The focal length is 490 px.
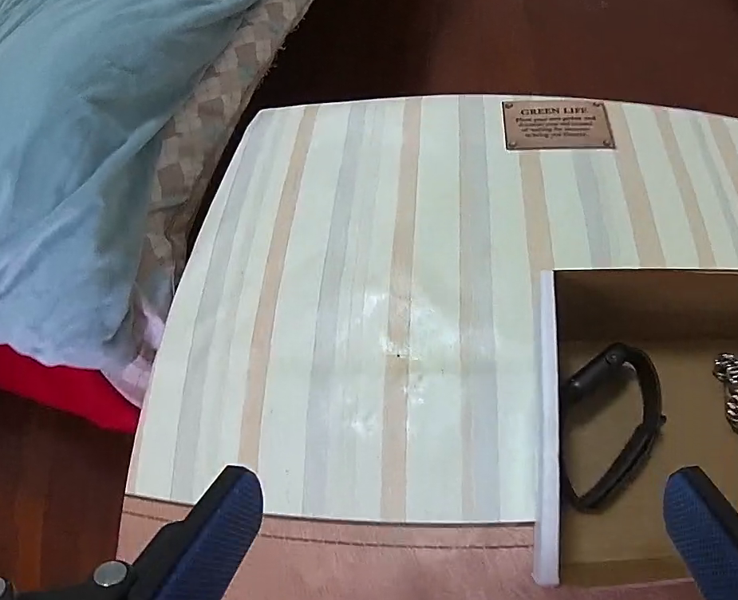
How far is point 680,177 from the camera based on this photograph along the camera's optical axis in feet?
0.862

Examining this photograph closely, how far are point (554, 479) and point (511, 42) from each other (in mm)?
1152

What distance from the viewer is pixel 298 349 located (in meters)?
0.275

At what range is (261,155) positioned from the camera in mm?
360

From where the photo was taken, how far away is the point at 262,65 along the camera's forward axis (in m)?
0.505

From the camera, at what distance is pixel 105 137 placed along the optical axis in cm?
30.3

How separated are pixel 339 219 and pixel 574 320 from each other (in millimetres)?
163

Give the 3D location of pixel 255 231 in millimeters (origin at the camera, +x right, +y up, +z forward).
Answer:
(-78, 46, 324)

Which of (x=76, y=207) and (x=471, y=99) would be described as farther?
(x=471, y=99)

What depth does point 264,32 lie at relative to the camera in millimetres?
498

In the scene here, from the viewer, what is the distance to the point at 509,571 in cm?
19.4

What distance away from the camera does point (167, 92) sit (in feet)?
1.180

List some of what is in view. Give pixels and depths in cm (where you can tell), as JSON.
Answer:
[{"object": "black wristband", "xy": [609, 424], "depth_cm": 21.0}, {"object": "blue quilt", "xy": [58, 105]}, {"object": "brown plaque", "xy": [558, 125], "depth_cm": 30.3}]

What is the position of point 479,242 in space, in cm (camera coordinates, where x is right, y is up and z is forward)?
(6.3, 3.3, 27.7)

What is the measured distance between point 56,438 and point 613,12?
1.675 metres

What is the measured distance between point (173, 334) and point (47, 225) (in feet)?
0.391

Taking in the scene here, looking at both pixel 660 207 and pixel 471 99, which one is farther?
pixel 471 99
